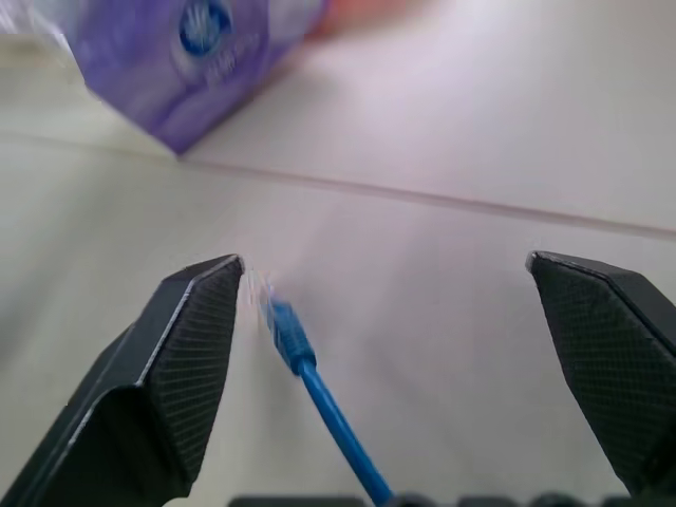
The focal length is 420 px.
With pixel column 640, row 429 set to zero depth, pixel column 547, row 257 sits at 1.2 inches.
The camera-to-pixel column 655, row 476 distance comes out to 2.5 inches.
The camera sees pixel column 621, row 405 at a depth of 2.7 inches.
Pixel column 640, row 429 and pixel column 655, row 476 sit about 0.3 inches from each other.
